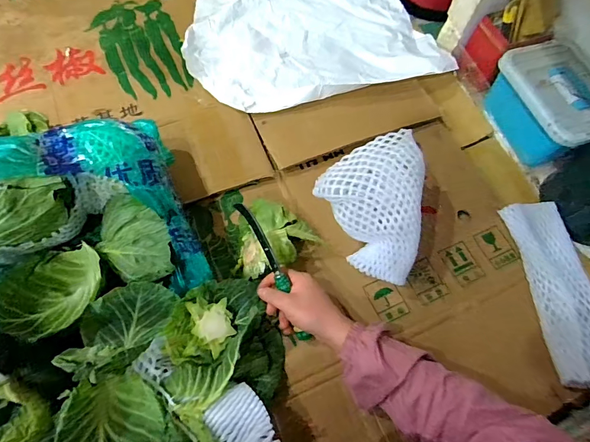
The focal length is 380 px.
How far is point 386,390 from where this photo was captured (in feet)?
1.423

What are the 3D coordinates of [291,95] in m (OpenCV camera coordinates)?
(-0.007, -0.225, 0.673)

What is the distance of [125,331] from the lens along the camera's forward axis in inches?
19.61

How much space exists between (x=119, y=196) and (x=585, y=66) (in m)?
0.777

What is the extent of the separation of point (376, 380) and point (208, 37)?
0.667 metres

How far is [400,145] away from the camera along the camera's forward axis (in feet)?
1.734

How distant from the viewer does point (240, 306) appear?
0.518 m

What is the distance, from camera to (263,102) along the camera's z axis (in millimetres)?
666

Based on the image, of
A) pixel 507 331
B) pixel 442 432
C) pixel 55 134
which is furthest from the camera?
pixel 507 331

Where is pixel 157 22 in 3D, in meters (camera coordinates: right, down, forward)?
(-0.281, -0.403, 0.753)

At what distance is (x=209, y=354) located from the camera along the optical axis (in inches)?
19.19

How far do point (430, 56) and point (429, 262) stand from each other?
404mm

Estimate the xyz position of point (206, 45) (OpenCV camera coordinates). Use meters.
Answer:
(-0.172, -0.339, 0.718)

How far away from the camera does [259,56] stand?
2.298ft

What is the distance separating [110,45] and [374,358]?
73.3cm

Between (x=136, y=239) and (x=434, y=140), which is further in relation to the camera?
(x=434, y=140)

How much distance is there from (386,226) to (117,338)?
393mm

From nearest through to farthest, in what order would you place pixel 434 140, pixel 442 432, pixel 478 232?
pixel 442 432
pixel 478 232
pixel 434 140

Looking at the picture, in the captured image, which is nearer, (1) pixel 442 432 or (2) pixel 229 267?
(1) pixel 442 432

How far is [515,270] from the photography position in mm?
593

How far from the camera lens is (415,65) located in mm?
720

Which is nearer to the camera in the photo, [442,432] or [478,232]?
[442,432]

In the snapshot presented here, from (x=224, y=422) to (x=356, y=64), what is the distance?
25.39 inches
